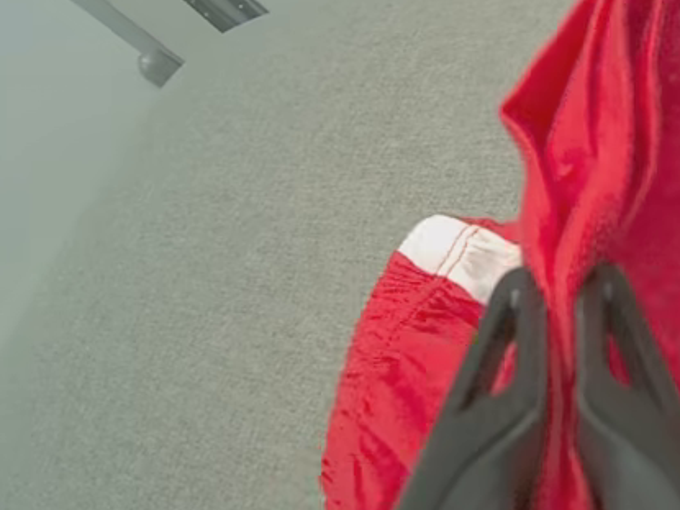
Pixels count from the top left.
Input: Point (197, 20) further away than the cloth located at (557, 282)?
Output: yes
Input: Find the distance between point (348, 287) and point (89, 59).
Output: about 82.7 cm
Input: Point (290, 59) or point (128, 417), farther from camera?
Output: point (290, 59)
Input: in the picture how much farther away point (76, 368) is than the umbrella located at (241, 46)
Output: no umbrella visible
